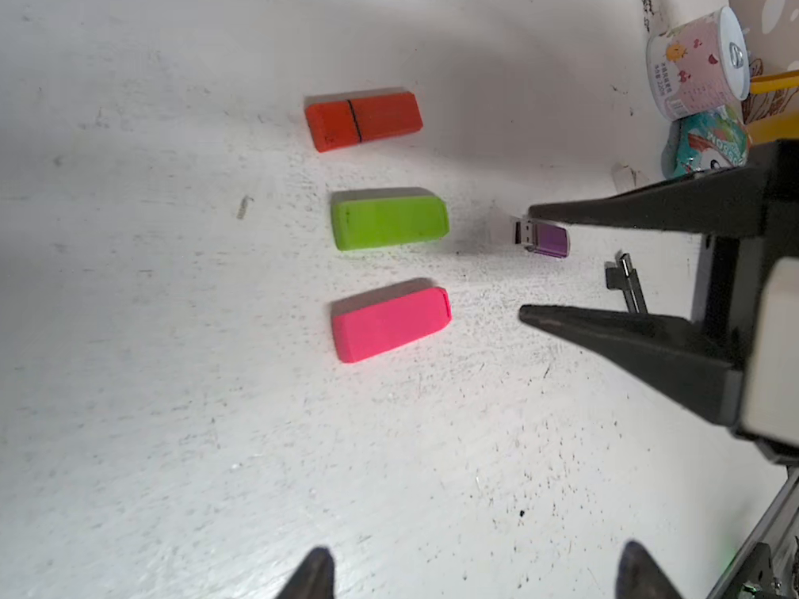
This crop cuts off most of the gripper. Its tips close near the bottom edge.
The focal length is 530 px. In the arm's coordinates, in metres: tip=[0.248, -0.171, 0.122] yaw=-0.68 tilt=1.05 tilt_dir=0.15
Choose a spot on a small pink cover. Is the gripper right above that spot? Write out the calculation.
Small pink cover: at (374, 329)
Spot straight below the gripper: (207, 495)
Offset right in the image ≈ 0.054 m
Offset up in the image ≈ 0.051 m
Image right, in the arm's axes = (cos(yaw), sin(yaw)) = (cos(-0.68), sin(-0.68)) = (0.778, -0.629)
Image up, in the arm's axes = (-sin(yaw), cos(yaw)) = (0.629, 0.778)
Move = offset right × image right + offset up × image up = 0.054 × (0.778, -0.629) + 0.051 × (0.629, 0.778) = (0.074, 0.006) m
New position = tip + move = (0.248, -0.171) + (0.074, 0.006) = (0.322, -0.165) m
Length of the move = √(0.074² + 0.006²) = 0.074 m
Lined up (within 0.02 m)? 0.074 ≥ 0.02, so no
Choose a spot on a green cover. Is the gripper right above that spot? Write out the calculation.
Green cover: at (374, 223)
Spot straight below the gripper: (207, 495)
Offset right in the image ≈ 0.052 m
Offset up in the image ≈ 0.091 m
Image right, in the arm's axes = (cos(yaw), sin(yaw)) = (cos(-0.68), sin(-0.68)) = (0.778, -0.629)
Image up, in the arm's axes = (-sin(yaw), cos(yaw)) = (0.629, 0.778)
Move = offset right × image right + offset up × image up = 0.052 × (0.778, -0.629) + 0.091 × (0.629, 0.778) = (0.098, 0.038) m
New position = tip + move = (0.248, -0.171) + (0.098, 0.038) = (0.346, -0.133) m
Length of the move = √(0.098² + 0.038²) = 0.105 m
Lined up (within 0.02 m)? 0.105 ≥ 0.02, so no
